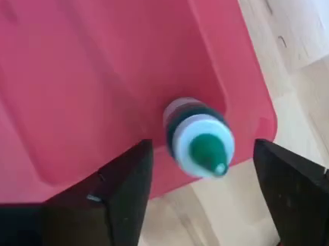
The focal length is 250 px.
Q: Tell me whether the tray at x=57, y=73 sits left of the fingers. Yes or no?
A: yes
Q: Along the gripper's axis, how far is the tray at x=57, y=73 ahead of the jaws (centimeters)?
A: 9.5 cm
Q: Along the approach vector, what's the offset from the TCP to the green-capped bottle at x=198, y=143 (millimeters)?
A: 7 mm
